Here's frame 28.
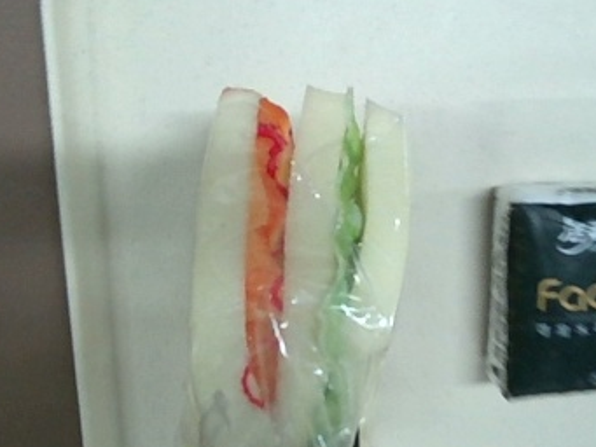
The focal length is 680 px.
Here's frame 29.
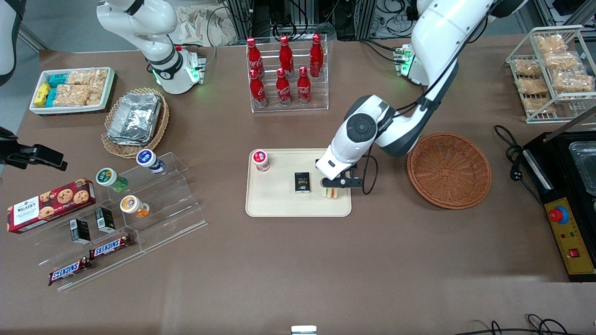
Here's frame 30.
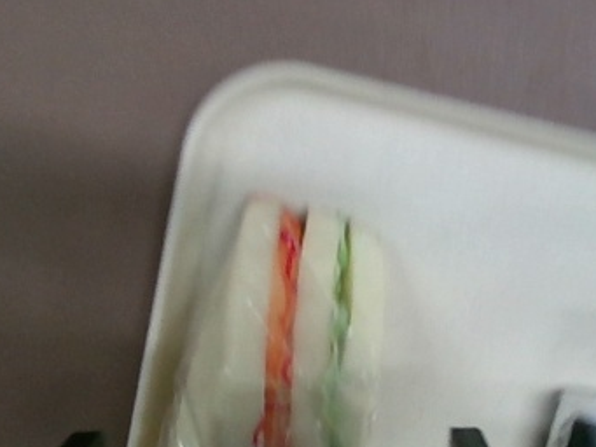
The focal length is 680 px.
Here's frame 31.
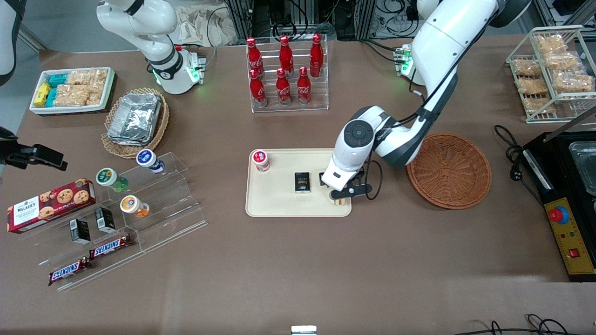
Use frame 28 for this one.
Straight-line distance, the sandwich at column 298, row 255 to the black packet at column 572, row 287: 12.9 centimeters.
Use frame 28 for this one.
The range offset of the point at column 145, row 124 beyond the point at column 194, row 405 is 9.2 centimeters.
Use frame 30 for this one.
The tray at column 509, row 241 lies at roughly 23.4 centimeters from the camera.
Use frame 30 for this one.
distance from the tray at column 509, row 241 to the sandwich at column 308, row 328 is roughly 8.2 centimeters
